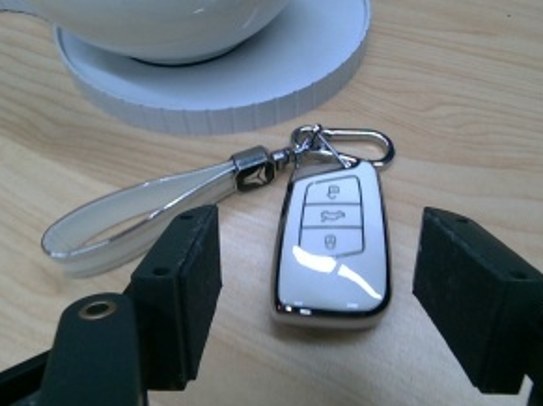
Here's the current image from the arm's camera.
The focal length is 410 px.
The estimated width of the silver key fob is 0.04 m.
As far as I can tell, the silver key fob is 0.13 m from the camera.
